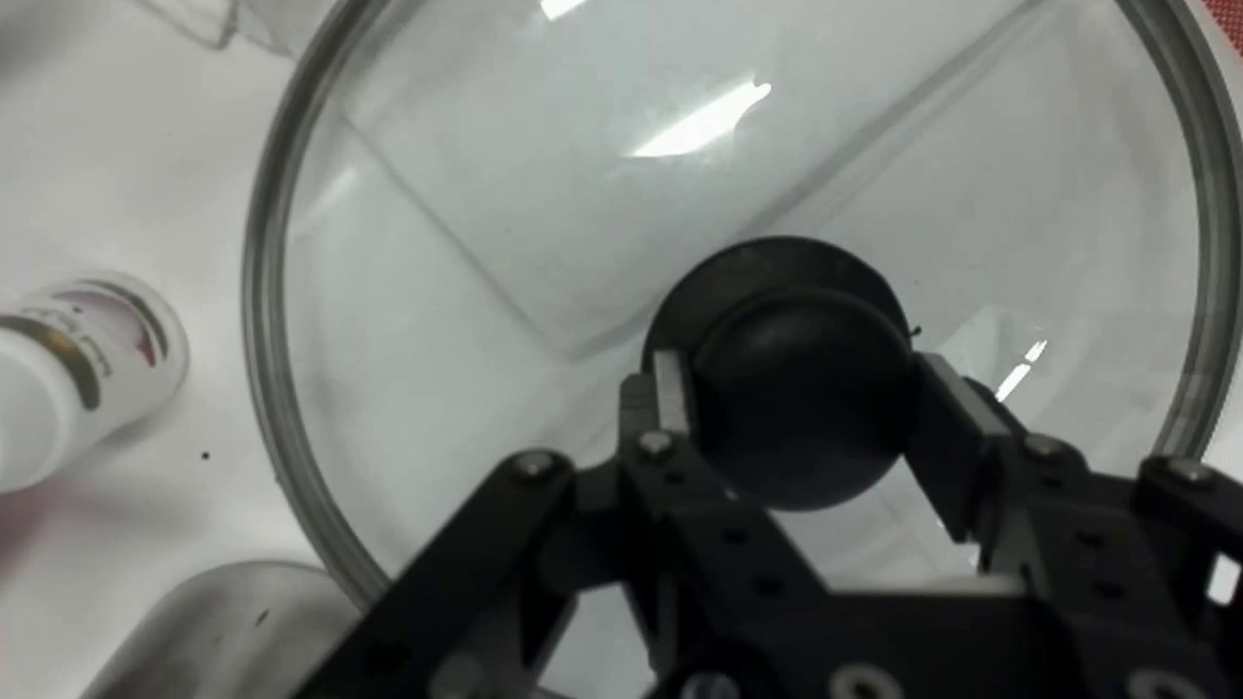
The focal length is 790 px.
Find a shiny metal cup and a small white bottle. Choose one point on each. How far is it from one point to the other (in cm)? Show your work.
Shiny metal cup: at (218, 634), depth ~ 22.1 cm
Small white bottle: at (57, 378), depth ~ 17.8 cm
Gap across the image ~ 7.6 cm
Depth gap = 22.1 - 17.8 = 4.3 cm
Total distance = sqrt(gap across the image**2 + depth gap**2) = sqrt(7.6**2 + 4.3**2) = 8.7 cm
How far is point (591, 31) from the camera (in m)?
0.211
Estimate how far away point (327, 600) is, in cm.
24.8
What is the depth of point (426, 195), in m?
0.220
